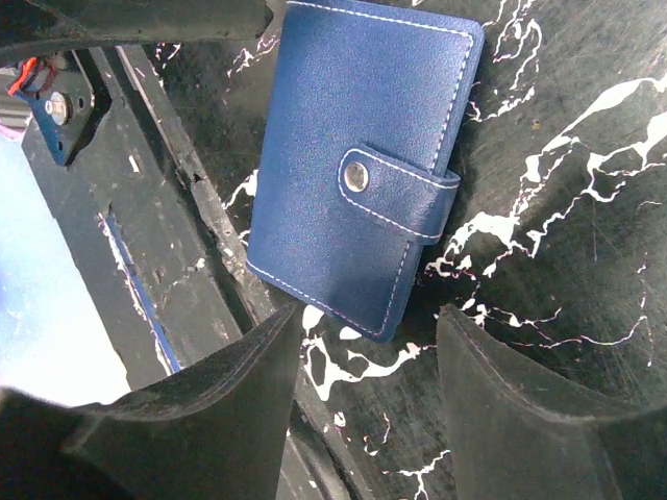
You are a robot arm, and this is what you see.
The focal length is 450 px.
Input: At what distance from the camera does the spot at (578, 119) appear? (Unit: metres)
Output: Approx. 0.121 m
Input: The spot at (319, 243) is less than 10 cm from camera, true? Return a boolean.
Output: False
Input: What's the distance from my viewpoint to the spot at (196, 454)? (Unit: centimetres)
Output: Approx. 6.2 cm
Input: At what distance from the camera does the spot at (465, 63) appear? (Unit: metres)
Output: Approx. 0.124 m
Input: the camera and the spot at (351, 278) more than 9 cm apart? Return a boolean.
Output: True
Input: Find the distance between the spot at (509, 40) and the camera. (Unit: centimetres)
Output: Approx. 13.0 cm
